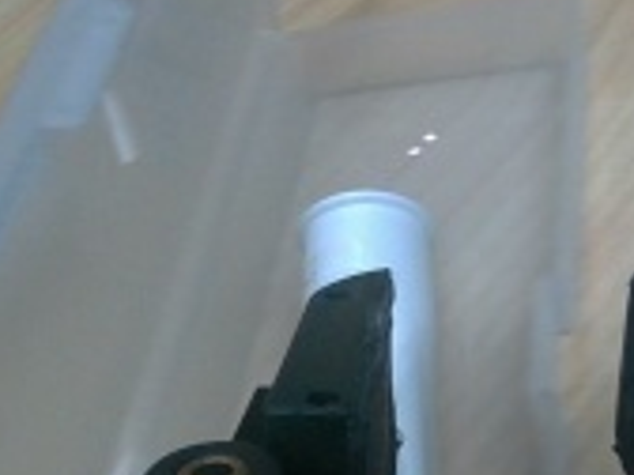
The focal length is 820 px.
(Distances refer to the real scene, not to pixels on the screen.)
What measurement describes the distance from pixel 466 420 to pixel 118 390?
62mm

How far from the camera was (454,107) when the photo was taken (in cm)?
19.6

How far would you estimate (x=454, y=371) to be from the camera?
15.5 cm

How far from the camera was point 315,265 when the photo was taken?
6.59 inches

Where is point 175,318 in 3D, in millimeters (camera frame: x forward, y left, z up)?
(179, 29, -18)

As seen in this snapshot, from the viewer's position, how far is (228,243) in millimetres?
197

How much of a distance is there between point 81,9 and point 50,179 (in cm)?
2.4

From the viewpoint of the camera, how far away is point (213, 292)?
0.19 meters

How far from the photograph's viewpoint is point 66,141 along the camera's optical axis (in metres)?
0.10

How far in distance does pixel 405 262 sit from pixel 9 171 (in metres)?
0.09

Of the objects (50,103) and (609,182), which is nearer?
(50,103)

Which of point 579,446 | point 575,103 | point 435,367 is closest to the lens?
point 579,446

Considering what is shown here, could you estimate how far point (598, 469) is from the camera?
0.13m

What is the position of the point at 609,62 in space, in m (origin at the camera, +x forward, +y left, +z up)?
(0.186, -0.068, 0.041)

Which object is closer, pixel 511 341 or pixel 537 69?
pixel 511 341

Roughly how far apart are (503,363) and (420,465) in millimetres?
26

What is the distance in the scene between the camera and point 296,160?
205mm
